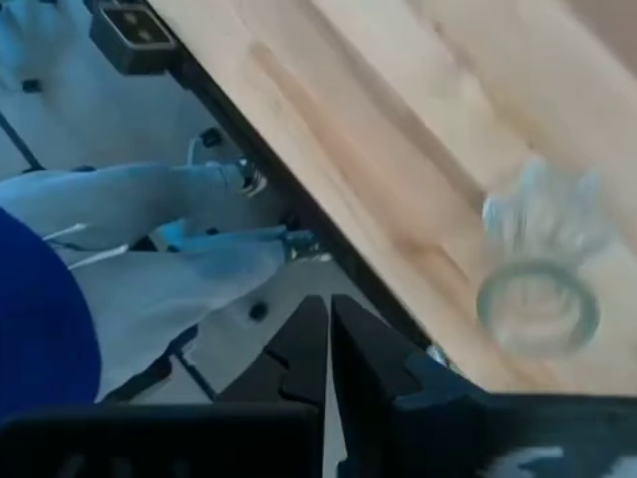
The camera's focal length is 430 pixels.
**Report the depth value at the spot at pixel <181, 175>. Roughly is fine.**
Its depth is about 42 inches.

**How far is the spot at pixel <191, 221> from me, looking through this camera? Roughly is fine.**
Somewhere near 59 inches.

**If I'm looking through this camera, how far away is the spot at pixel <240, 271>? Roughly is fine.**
It's about 43 inches away.

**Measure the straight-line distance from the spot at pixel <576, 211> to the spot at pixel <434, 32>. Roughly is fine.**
5 inches or so.

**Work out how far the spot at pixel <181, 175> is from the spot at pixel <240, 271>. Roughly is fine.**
Roughly 11 inches in a straight line.

